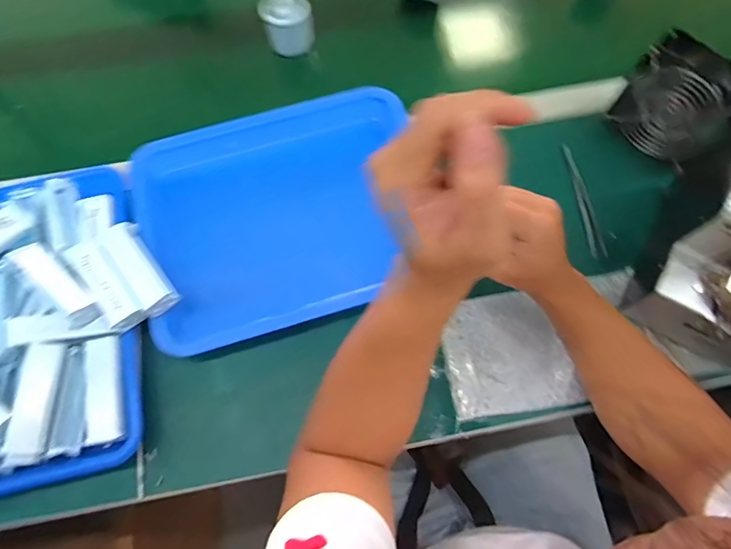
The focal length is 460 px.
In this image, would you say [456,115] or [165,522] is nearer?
[456,115]

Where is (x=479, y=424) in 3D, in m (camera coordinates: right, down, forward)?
(0.115, 0.151, 0.468)

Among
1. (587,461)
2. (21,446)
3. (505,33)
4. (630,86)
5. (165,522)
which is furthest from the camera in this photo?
(505,33)

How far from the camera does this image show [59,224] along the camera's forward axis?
0.522m

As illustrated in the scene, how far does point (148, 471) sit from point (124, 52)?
110.0cm

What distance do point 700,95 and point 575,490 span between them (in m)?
0.496

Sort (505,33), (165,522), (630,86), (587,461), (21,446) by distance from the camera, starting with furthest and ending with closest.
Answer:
(505,33)
(165,522)
(587,461)
(630,86)
(21,446)

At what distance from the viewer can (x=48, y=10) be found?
3.484 feet

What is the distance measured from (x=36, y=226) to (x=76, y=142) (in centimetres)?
79.5

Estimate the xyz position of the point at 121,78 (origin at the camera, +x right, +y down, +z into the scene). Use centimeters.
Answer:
(-62.3, -49.9, 118.4)

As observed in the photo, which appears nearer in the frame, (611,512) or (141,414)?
(141,414)

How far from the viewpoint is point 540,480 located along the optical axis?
61.6 centimetres

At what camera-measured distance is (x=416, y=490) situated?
1.961 ft

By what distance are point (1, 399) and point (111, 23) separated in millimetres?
1031

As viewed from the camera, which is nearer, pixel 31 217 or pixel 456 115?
pixel 456 115

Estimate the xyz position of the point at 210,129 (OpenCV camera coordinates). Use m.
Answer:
(-0.186, -0.174, 0.557)

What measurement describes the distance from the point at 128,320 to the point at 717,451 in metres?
0.547

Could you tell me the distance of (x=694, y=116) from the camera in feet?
1.666

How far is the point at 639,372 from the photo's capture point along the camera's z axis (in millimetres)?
417

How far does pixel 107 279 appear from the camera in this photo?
1.542 ft

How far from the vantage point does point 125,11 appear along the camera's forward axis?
3.651 ft

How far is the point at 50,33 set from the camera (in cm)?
108.5

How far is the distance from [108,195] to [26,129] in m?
0.762
